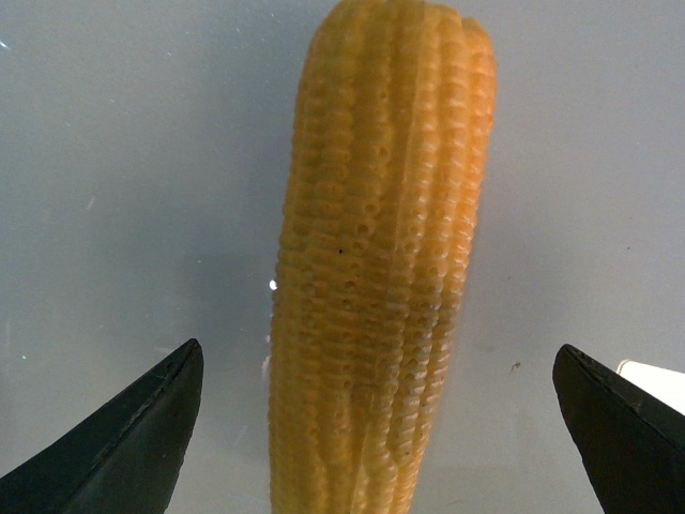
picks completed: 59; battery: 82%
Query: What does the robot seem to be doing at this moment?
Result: It seems to be lining up its open gripper to pick up the yellow corn cob lying between its fingers.
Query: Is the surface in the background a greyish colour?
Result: Yes, the background surface is grey.
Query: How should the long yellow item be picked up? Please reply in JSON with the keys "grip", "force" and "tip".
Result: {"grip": "close the fingers on both long sides, near the middle", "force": "gentle but firm", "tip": "lift it slowly so it doesn't roll or slip"}
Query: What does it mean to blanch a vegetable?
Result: Boil it briefly, then cool it in ice water.
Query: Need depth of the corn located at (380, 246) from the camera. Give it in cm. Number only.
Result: 9.1
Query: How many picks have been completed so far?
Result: 59 picks have been completed so far.
